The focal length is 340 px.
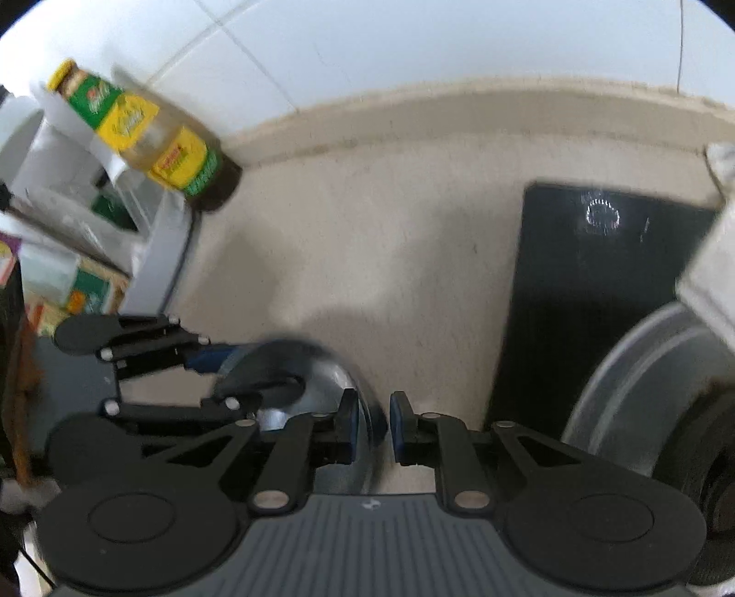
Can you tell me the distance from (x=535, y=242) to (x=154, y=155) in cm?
35.8

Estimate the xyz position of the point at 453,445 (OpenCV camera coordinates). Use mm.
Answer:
(21, 32, 81)

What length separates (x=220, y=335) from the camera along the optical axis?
11.60 inches

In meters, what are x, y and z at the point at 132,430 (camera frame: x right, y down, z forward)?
(-0.112, 0.052, 0.126)

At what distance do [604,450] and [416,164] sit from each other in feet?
0.81

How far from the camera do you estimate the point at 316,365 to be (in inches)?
7.01

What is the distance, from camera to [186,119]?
0.32 metres

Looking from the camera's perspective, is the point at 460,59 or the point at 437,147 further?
the point at 437,147

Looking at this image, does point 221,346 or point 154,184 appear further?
point 154,184

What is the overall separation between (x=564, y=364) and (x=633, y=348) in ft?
0.14

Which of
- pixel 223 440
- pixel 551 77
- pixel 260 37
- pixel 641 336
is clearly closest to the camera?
pixel 223 440

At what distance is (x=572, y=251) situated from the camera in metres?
0.18

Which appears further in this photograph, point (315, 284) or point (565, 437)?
point (315, 284)

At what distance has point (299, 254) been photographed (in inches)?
11.15

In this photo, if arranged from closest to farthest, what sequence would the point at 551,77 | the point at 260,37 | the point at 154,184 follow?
the point at 551,77, the point at 260,37, the point at 154,184

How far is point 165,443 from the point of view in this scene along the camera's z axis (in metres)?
0.12

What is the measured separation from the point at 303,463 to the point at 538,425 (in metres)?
0.14

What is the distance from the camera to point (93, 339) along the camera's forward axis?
0.15 metres

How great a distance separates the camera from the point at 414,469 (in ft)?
0.61

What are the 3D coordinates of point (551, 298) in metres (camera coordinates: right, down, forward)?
(0.106, -0.012, 0.181)

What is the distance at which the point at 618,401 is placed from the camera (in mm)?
139

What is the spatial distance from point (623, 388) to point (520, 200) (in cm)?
14.2

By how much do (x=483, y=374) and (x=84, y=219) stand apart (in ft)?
1.39
